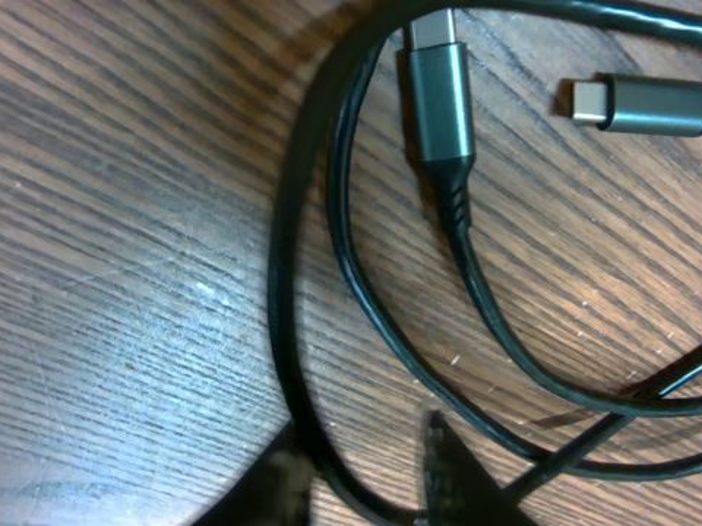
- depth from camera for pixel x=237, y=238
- approximately 106 millimeters
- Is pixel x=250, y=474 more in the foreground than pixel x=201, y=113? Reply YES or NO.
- YES
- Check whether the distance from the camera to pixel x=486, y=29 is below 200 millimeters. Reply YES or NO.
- YES
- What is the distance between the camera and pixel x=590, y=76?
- approximately 97 millimeters
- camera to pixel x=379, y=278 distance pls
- approximately 112 millimeters
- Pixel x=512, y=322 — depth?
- approximately 121 millimeters
